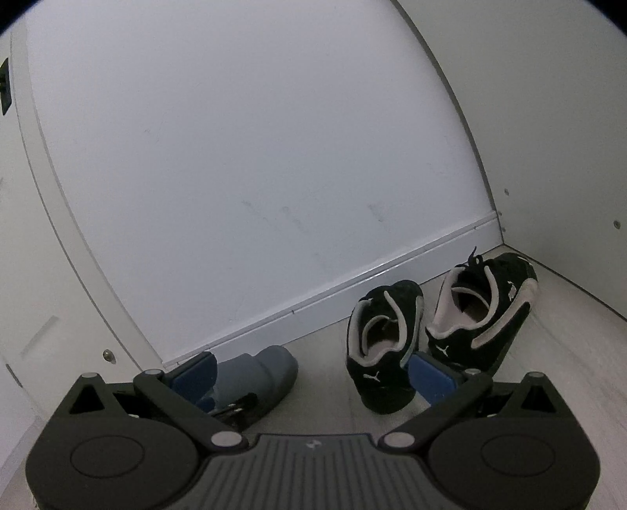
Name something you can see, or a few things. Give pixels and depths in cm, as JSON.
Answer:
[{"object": "wall", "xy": [255, 157], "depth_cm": 42.2}]

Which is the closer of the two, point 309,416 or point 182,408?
point 182,408

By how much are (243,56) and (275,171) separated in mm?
211

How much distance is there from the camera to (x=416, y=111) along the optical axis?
1.291ft

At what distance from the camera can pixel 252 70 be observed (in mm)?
370

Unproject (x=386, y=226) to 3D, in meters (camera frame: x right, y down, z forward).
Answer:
(0.110, -0.083, 0.462)

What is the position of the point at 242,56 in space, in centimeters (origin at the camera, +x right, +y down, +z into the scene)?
(-12.3, -35.8, 35.9)

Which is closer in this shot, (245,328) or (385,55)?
(385,55)

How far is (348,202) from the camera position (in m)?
0.45

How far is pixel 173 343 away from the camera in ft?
1.76

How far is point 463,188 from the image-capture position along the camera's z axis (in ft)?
1.43

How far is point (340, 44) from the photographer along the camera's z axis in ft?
1.17

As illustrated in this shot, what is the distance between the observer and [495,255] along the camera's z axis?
0.45 meters

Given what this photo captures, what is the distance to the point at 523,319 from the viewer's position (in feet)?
0.86

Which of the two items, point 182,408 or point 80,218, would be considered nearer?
point 182,408

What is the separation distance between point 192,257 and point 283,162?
22.5cm

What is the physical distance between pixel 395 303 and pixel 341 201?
211mm

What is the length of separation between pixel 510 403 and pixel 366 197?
417mm
